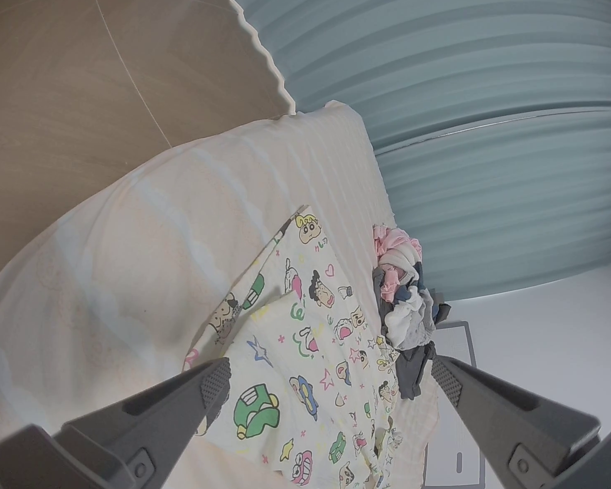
> Is the spot at (271, 203) nearer the camera than the spot at (285, 97) is?
Yes.
> is the spot at (384, 173) closer than 0.8 m to the camera
No.
> Tell me how far into the scene the spot at (239, 245) sits, measured from the camera.
0.194 m.
> Estimate how far the spot at (315, 67) lies from the spot at (271, 203) in the physical scene.
1.398 m.
> Find which of the spot at (315, 67) and the spot at (456, 396) lies farther from the camera.
The spot at (315, 67).
> If you measured straight from the spot at (384, 173) to the spot at (239, 245) with a ruler, what would you get?
1.442 m.
> Tell me how far into the scene the spot at (362, 289) sits, measured from the camera.
0.466 m.
> Measure the straight-line distance from the spot at (362, 289) to the spot at (285, 97).
1.412 m.
